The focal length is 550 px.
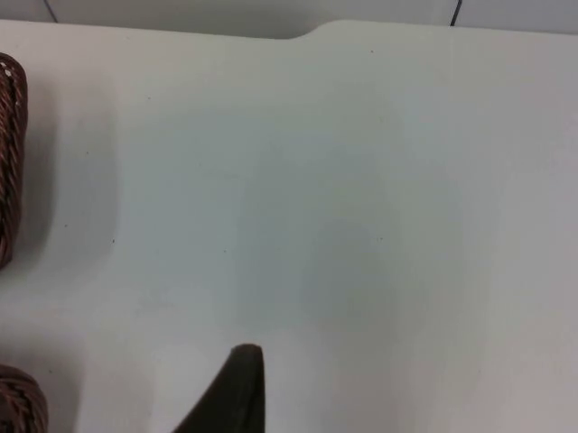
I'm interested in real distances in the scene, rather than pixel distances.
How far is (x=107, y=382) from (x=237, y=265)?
125mm

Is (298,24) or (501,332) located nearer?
(501,332)

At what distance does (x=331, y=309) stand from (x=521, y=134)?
0.225 m

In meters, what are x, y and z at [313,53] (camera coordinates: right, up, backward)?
(0.024, 0.164, -0.508)

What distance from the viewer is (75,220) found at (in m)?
0.447

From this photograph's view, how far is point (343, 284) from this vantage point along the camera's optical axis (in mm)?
423

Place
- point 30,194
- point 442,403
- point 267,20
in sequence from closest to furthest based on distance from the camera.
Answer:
point 442,403 → point 30,194 → point 267,20

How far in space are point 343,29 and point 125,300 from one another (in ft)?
1.034

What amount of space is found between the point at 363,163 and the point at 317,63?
0.111 meters

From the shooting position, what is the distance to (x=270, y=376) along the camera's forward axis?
0.397 m

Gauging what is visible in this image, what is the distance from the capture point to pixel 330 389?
1.290 feet

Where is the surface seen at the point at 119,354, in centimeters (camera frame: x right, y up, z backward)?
(-12.3, -9.0, -40.5)

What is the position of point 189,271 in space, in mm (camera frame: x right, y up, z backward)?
(-77, -31, -428)

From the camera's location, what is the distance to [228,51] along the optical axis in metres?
0.510

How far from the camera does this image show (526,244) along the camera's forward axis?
43.3 cm

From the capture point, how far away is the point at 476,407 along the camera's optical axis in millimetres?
387

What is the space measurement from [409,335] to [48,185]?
31.5 centimetres

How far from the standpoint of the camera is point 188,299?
0.420 meters

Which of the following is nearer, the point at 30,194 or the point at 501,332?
the point at 501,332

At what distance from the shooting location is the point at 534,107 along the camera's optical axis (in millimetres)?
482

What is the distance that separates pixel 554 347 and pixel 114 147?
382 millimetres

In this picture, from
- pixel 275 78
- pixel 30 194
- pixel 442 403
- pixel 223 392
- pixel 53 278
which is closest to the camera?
pixel 223 392
